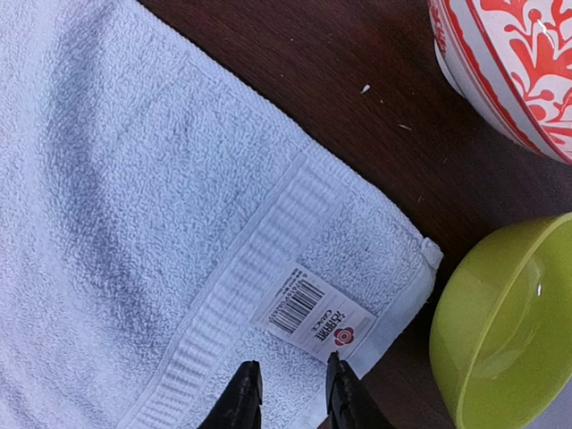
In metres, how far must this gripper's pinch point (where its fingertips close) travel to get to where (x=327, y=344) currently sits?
0.034

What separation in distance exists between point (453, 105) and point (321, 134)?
6.9cm

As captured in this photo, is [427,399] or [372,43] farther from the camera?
[427,399]

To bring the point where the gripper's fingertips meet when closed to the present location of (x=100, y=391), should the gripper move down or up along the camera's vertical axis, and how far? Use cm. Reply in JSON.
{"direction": "down", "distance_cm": 3.0}

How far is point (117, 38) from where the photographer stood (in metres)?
0.096

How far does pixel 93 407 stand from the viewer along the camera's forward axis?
4.22 inches

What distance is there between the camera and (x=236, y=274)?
0.372 ft

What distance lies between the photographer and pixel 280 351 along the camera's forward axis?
12.0cm

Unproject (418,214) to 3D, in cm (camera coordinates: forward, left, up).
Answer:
(12.6, -5.7, -0.1)

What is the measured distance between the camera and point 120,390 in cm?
10.9

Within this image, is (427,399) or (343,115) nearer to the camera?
(343,115)

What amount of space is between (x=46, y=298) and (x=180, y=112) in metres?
0.101

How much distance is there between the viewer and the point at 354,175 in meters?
0.116

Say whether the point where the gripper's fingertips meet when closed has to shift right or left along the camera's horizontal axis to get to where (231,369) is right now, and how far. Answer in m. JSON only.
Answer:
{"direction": "left", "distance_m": 0.027}

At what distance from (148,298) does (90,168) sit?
56 millimetres

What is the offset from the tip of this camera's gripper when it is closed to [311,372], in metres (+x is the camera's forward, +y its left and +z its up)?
(0.031, -0.008, -0.017)

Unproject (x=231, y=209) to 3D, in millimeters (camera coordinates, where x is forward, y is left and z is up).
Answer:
(110, 22, 1)

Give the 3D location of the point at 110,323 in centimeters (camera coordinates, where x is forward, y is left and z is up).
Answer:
(10.6, 7.6, -4.6)

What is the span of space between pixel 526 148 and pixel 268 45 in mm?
106

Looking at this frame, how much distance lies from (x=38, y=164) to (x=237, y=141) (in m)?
0.085

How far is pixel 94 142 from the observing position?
0.323 feet

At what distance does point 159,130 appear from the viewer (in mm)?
102

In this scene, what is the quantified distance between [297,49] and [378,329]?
0.124 m

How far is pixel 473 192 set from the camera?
0.428 feet
